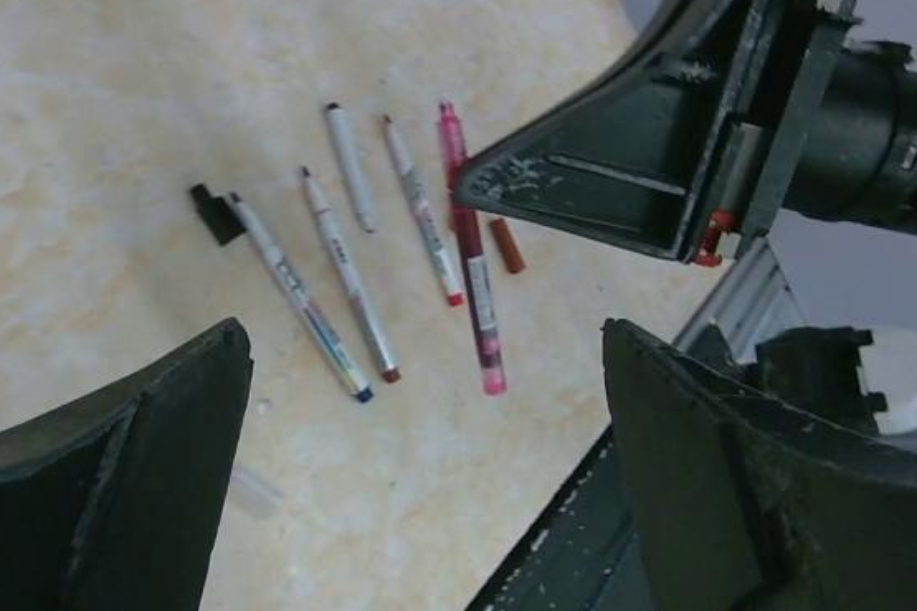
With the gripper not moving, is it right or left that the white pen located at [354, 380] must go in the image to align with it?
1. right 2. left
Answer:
1
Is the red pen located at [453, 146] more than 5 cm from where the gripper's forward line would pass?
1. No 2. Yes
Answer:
1
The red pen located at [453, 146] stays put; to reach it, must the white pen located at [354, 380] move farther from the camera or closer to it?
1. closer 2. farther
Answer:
1
